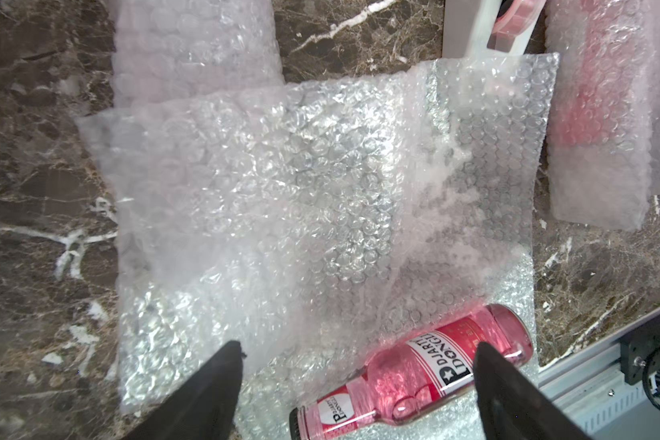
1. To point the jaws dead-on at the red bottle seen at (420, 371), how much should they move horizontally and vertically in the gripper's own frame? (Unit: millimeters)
right by 48 mm, down by 109 mm
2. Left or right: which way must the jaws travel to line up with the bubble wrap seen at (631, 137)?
right
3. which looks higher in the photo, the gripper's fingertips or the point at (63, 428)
the gripper's fingertips
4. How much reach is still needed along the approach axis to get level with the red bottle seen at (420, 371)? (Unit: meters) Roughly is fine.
0.06 m
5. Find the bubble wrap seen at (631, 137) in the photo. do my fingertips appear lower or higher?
lower
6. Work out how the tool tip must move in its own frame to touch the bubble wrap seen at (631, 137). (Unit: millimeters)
right by 222 mm, up by 34 mm, forward by 153 mm
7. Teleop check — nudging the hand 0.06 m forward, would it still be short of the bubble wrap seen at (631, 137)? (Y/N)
Y
